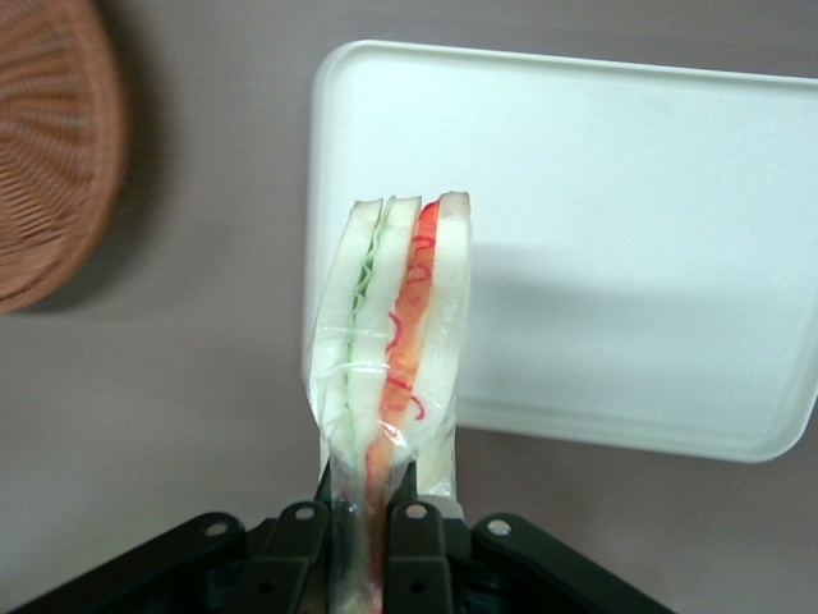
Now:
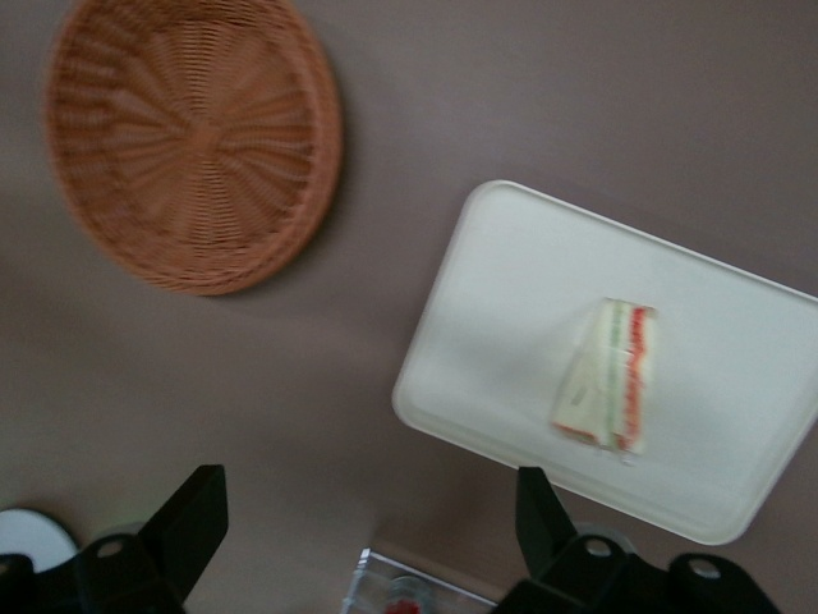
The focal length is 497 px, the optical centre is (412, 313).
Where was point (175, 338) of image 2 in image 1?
[31, 375]
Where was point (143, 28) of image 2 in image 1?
out of view
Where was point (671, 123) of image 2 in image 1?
out of view
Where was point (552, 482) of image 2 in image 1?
[542, 432]
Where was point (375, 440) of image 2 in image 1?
[308, 436]
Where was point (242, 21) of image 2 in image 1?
out of view
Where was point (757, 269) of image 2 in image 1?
[742, 64]
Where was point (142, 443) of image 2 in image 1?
[41, 511]
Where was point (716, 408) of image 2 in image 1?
[731, 278]
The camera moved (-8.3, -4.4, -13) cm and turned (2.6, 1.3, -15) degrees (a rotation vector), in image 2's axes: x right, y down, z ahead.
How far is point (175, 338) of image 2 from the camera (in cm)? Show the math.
Match in image 1: (31, 375)
Lens distortion: small
Without the rotation = (31, 375) rotated by (-2.6, -1.3, 15) degrees = (6, 295)
Shift in x = 6 − 175 = -169 px
Pixels from centre = 6 − 412 = -406 px
Depth = (focal length × move right − pixels from centre × move ahead) ÷ shift = (497 × (-8.3) − (-406) × (-13)) ÷ (-169) = (-4125.1 − 5278) ÷ (-169) = -9403.1 ÷ (-169) = 55.6 cm
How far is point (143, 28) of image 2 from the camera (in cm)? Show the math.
Match in image 1: out of view, so can't triangulate
Depth by eye ≈ 46.5 cm
